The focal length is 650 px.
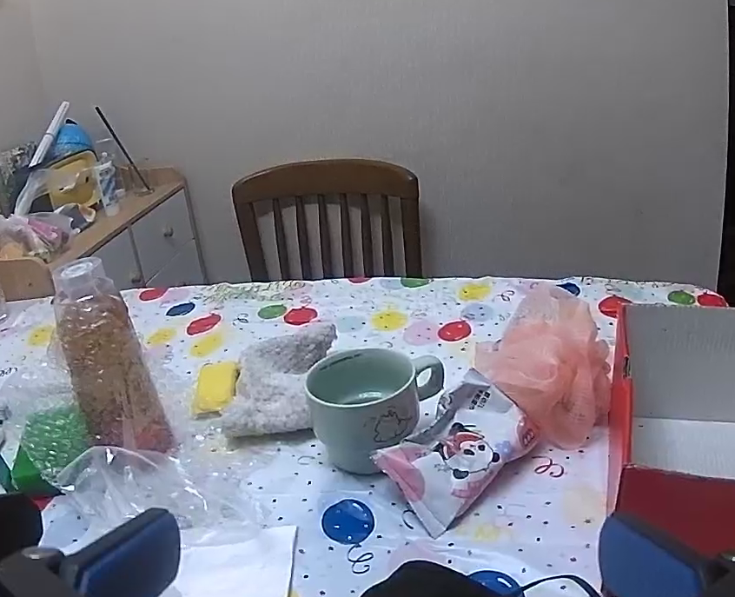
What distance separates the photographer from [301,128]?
140.7 centimetres

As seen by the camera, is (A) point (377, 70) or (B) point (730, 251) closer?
(A) point (377, 70)

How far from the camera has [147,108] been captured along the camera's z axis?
56.30 inches

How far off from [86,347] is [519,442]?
33.8cm

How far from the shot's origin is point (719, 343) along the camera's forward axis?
453mm

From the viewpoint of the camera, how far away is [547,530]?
1.323 ft

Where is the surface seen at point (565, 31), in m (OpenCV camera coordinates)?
(0.403, -0.566, 1.233)

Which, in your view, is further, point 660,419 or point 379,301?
point 379,301

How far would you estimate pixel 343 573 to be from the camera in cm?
39.6

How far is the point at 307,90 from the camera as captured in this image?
4.497 ft

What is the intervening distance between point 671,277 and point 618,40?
1.849 ft

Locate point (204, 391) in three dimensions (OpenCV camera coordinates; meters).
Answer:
(-0.157, 0.087, 0.604)

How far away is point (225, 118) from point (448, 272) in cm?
62.4

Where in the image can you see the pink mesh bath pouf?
[559,373]

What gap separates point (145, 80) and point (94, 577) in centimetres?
150.0

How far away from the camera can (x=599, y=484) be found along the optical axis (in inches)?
17.20

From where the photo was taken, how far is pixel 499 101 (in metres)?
1.318

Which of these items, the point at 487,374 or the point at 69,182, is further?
the point at 69,182
